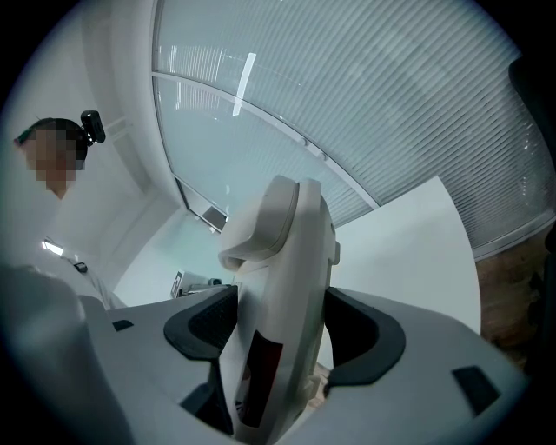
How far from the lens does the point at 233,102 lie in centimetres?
45.7

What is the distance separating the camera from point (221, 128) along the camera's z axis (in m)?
0.581

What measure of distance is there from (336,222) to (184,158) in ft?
4.110

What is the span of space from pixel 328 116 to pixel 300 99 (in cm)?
12.0

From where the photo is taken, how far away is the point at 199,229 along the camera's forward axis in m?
1.922

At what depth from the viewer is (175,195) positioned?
1663mm

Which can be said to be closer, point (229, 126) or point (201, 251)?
point (229, 126)

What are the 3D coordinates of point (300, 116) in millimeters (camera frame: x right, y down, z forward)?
(84, -395, 415)

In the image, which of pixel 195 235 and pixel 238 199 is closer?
pixel 238 199

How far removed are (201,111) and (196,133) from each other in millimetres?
164

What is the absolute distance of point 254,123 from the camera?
1.654 feet

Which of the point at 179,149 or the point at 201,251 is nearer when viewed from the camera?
the point at 179,149

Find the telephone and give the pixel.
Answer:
(290,279)

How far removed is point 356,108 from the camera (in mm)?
307

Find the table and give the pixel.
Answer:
[417, 251]

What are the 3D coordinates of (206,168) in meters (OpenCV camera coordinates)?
(-0.539, -0.396, 0.880)

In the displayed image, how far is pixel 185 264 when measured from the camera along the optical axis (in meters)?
1.653

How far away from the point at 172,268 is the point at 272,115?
86.10 inches

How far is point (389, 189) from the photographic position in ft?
1.419
